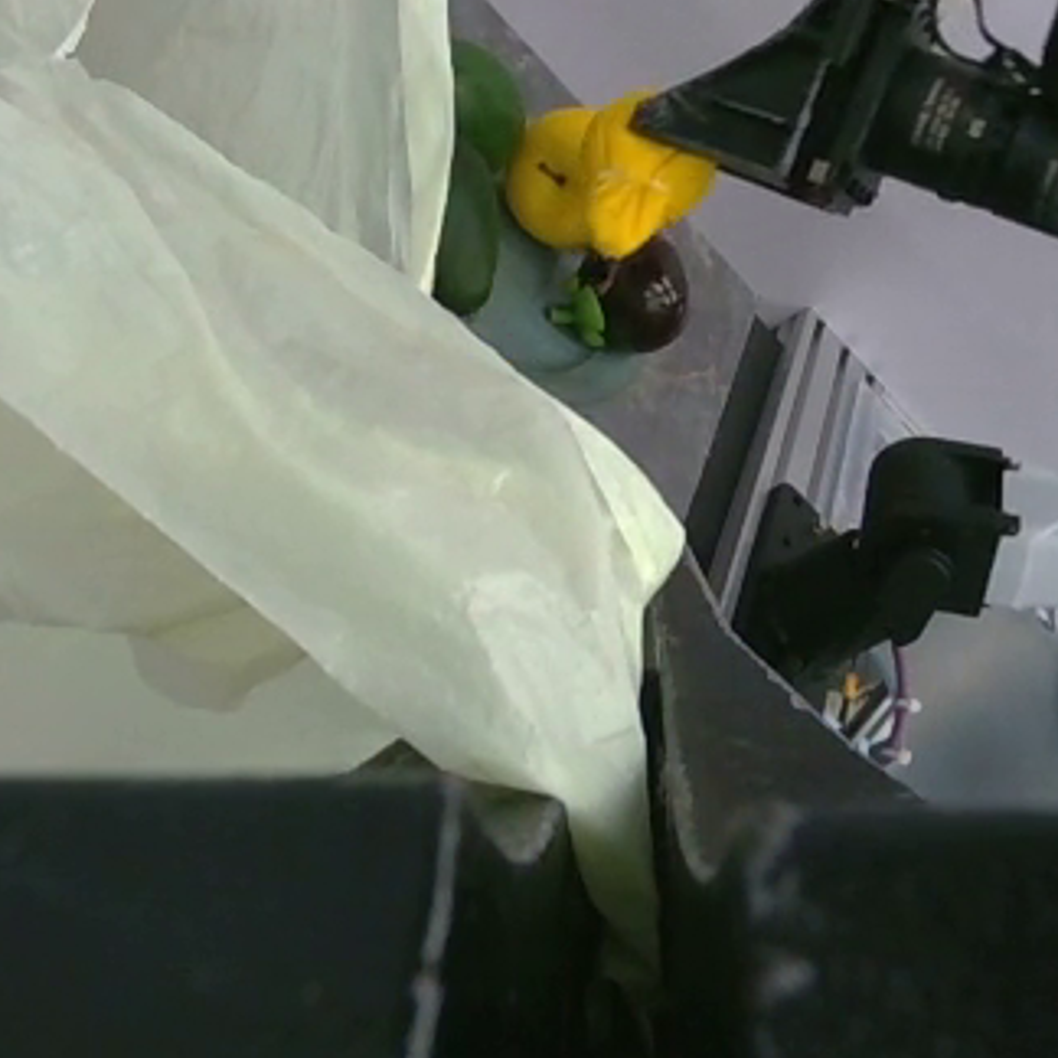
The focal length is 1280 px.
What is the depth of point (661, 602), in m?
0.119
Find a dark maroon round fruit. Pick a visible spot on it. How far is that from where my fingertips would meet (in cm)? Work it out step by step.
Where the fingertips would meet: at (627, 552), depth ≈ 14.9 cm
Dark maroon round fruit: at (641, 288), depth ≈ 68.6 cm
Ahead = object depth − fingertip depth = 68.6 − 14.9 = 53.7 cm
Right of the fingertips ≈ 0.1 cm
Down from the fingertips ≈ -7.4 cm
Total distance = √(ahead² + right² + down²) = √(53.7² + 0.1² + (-7.4)²) = 54.2 cm
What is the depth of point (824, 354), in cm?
94.2
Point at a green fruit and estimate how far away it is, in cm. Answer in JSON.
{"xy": [488, 99], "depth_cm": 64.9}
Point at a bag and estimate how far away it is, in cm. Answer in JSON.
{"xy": [17, 148], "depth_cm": 9.5}
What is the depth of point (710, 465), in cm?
77.1
